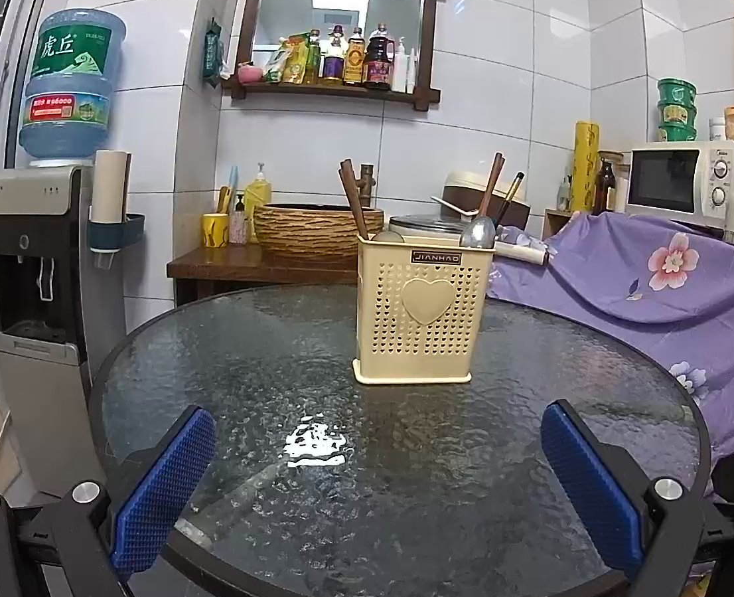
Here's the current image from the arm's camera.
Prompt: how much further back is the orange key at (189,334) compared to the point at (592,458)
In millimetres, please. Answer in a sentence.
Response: This photo doesn't show any orange key.

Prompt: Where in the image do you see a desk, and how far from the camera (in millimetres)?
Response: (446,506), 262 millimeters

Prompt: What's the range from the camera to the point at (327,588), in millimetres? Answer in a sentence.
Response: The scene depth at the point at (327,588) is 187 millimeters.

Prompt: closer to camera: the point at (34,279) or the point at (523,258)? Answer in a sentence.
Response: Depth-wise, of the point at (34,279) and the point at (523,258), the nearer is the point at (34,279).

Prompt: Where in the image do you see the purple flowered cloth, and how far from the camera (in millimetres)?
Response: (711,307), 656 millimeters

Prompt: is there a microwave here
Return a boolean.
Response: True

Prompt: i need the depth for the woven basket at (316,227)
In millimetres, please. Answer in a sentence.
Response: The scene depth at the woven basket at (316,227) is 1026 millimeters.

